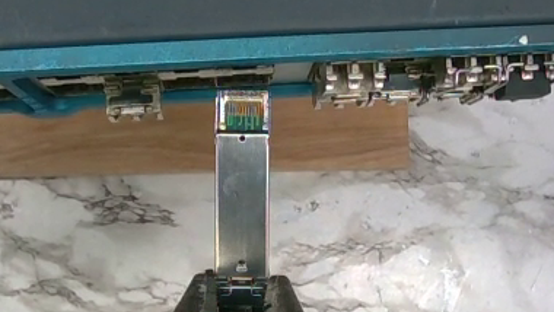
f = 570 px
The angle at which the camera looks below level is 79 degrees.
